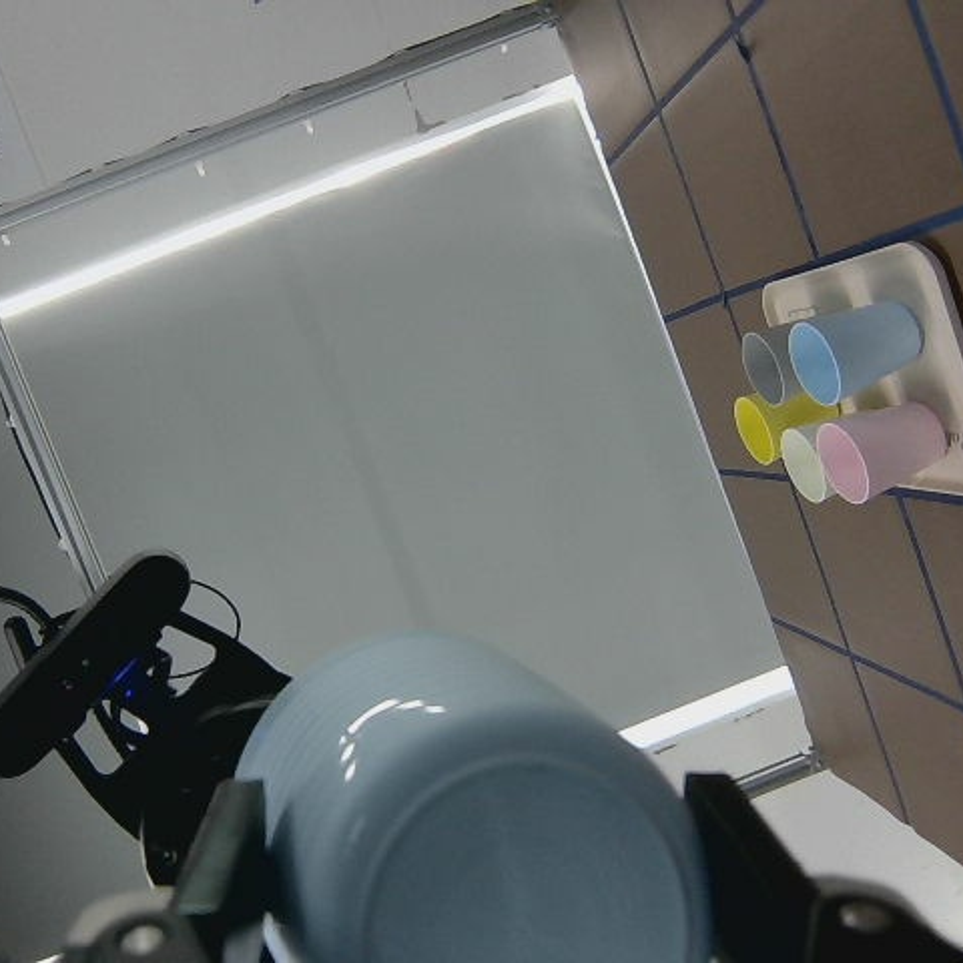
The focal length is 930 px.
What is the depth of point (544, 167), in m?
2.433
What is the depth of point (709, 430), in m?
1.365
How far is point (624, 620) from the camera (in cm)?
258.2
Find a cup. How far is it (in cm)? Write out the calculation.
Pixel: (841, 352)
Opposite edges: (847, 311), (869, 386)
Size in the image = √((869 - 847)² + (386 - 311)²) = 78 px
Actual size ≈ 6.6 cm
Depth = focal length · actual size / size in the image = 930 · 6.6 / 78 = 78.7 cm
